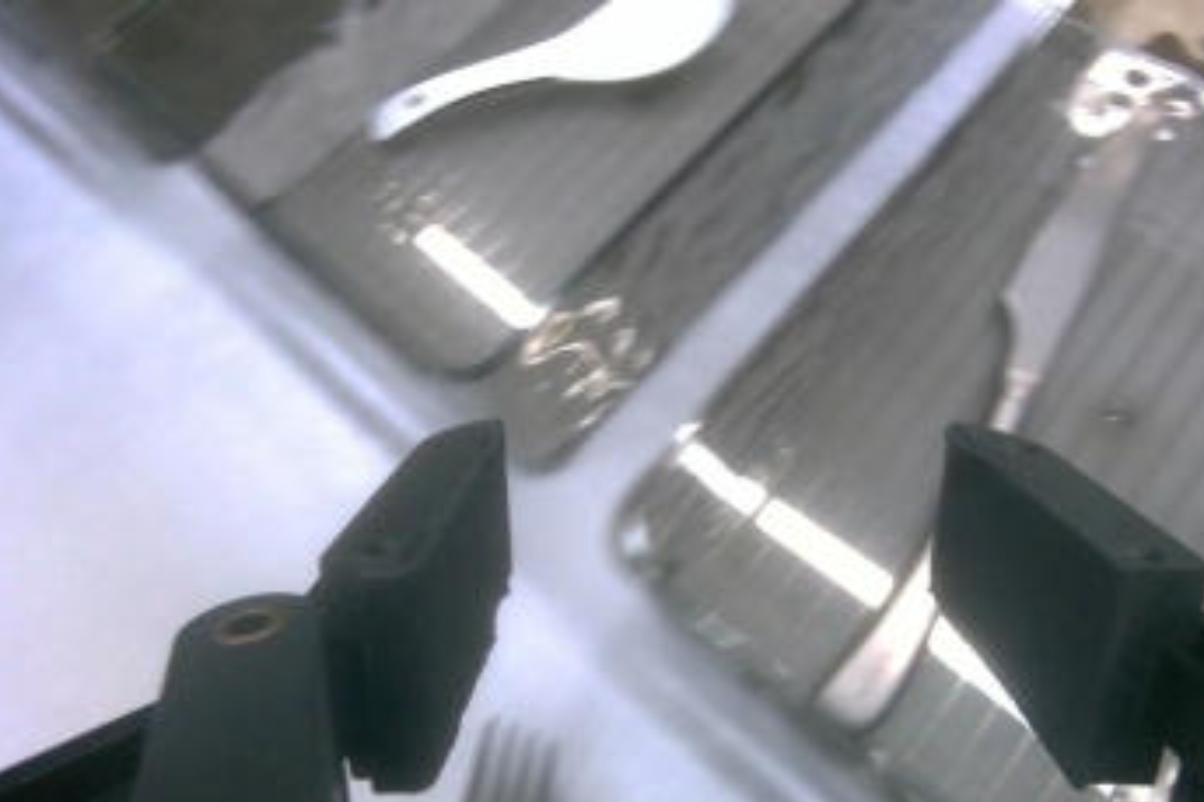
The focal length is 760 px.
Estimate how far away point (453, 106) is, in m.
0.27
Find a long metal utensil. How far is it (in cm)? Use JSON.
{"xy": [1048, 288], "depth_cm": 24.1}
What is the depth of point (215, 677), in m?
0.06
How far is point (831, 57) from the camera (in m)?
0.28
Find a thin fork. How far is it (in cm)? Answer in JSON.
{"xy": [509, 800], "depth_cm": 19.8}
